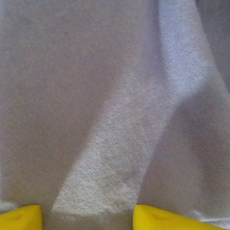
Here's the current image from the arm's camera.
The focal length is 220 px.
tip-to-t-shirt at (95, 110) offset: 0.3 cm to the right, 4.3 cm up, 1.3 cm forward
